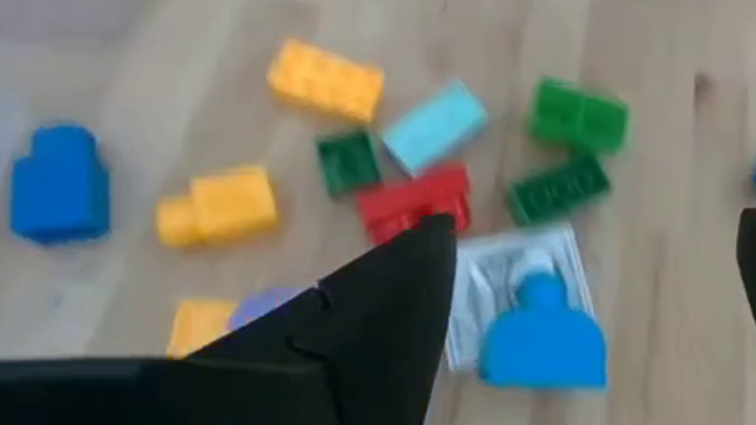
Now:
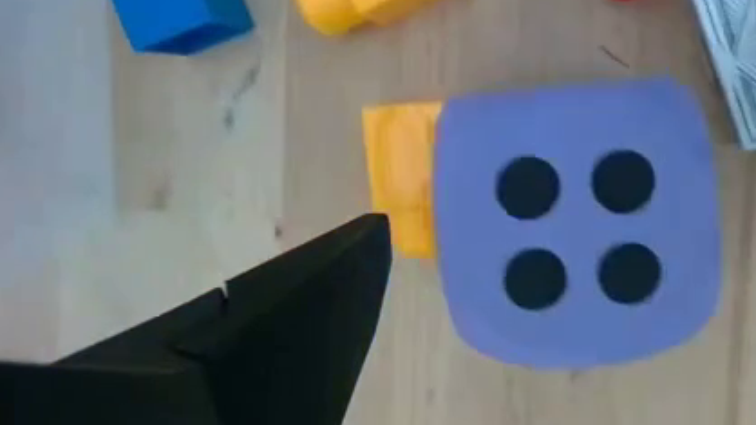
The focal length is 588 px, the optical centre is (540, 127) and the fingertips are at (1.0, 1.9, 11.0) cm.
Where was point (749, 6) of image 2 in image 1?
[464, 271]
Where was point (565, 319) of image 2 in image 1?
out of view
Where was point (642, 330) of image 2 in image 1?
out of view
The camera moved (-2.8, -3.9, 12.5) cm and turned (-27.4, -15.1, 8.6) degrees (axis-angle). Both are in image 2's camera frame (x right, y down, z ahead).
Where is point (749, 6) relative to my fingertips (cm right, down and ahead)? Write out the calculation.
Same point in image 1: (464, 271)
Lens distortion: small
Corrected for the turn = (464, 271) rotated by (27.4, 15.1, -8.6) degrees = (623, -18)
Parallax in x = 623 - 749 = -126 px
Pixels from centre = 623 - 540 = 83 px
Depth = (focal length * move right - pixels from centre * move ahead) / parallax = (588 * (-2.8) - 83 * 12.5) / (-126) = (-1646.4 - 1037.5) / (-126) = -2683.9 / (-126) = 21.3 cm
Right of the camera = (x - centre x) * depth / focal length = (749 - 540) * 21.3 / 588 = 7.6 cm
Down from the camera = (y - centre y) * depth / focal length = (6 - 127) * 21.3 / 588 = -4.4 cm
Offset = (right, down, depth) - fingertips = (7.6, -4.4, 21.3) - (1.0, 1.9, 11.0) = (6.6, -6.3, 10.3) cm
If I closed now, would that point be between the fingertips? no
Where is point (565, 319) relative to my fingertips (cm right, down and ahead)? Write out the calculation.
Same point in image 1: out of view, so can't triangulate
Depth by eye: about 15.5 cm
Right of the camera = (x - centre x) * depth / focal length = (565 - 540) * 15.5 / 588 = 0.7 cm
Down from the camera = (y - centre y) * depth / focal length = (319 - 127) * 15.5 / 588 = 5.1 cm
Offset = (right, down, depth) - fingertips = (0.7, 5.1, 15.5) - (1.0, 1.9, 11.0) = (-0.3, 3.2, 4.5) cm
If I closed now, would that point be between the fingertips? no
